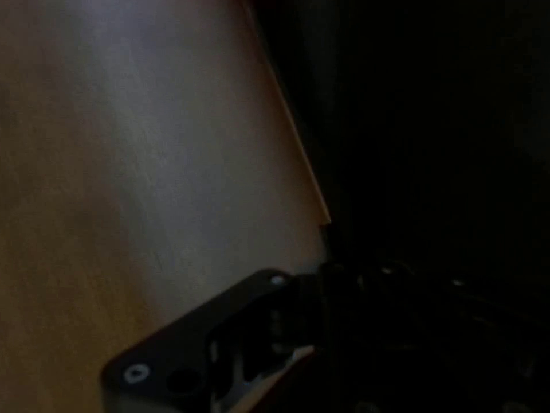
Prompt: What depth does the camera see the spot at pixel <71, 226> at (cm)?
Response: 24.6 cm.

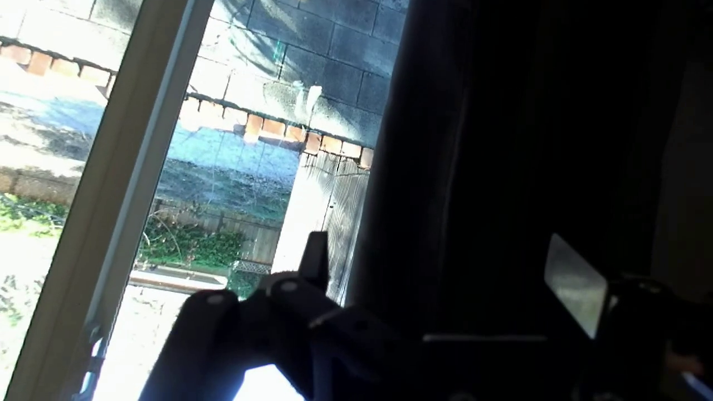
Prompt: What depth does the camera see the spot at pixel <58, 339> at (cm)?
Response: 32.7 cm.

